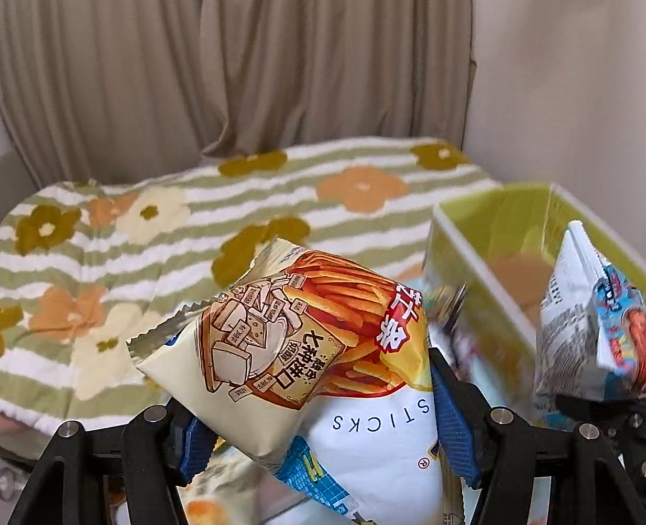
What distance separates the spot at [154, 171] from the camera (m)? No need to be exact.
Approximately 1.34 meters.

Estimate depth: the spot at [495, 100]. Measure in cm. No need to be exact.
Approximately 109 centimeters.

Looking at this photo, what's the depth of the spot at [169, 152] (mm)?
Approximately 1291 millimeters.

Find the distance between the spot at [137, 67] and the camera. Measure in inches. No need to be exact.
Approximately 39 inches.

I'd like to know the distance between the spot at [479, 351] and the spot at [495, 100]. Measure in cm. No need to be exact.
Approximately 121 centimeters.

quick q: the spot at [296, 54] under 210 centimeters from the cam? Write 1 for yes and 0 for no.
1

